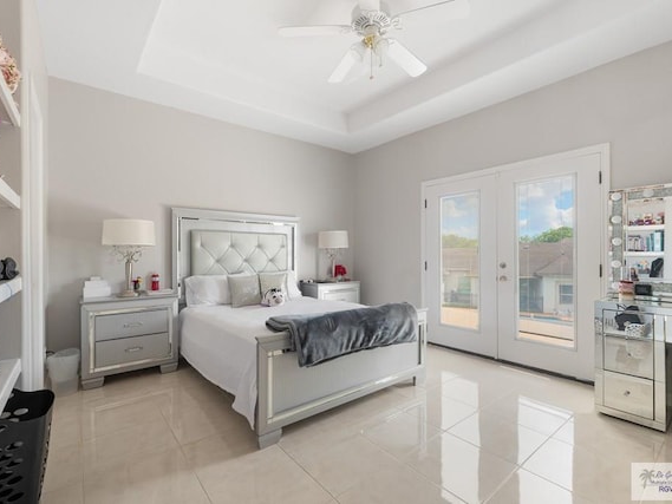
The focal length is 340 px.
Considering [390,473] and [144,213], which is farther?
[144,213]

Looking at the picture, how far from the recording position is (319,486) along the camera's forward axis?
169 centimetres

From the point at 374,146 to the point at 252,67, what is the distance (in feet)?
6.87

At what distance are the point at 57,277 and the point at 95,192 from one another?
85 centimetres

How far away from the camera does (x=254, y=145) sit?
13.9 ft

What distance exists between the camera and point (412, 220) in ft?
14.4

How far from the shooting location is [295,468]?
184cm

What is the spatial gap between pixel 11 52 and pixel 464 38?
3039mm

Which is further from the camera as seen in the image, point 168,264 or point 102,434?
point 168,264

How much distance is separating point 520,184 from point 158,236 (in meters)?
3.76

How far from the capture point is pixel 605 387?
7.70ft

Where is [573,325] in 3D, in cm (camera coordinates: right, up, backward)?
(216, -66, -303)

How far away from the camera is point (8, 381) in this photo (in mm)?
1263

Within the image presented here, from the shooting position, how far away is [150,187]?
3536 mm

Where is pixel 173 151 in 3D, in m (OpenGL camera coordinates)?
(-1.76, 1.09, -3.66)

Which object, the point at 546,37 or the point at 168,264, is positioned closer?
the point at 546,37

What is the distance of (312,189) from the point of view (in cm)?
478

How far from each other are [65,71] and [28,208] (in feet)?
6.57

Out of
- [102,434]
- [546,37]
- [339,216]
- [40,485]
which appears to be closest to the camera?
[40,485]

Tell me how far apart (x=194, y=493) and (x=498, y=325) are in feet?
10.1

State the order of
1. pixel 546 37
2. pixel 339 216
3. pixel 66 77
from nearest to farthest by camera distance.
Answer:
pixel 546 37 → pixel 66 77 → pixel 339 216

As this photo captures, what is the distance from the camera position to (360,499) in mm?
1598

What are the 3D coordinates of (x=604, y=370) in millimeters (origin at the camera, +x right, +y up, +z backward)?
(1908, -839, -2360)
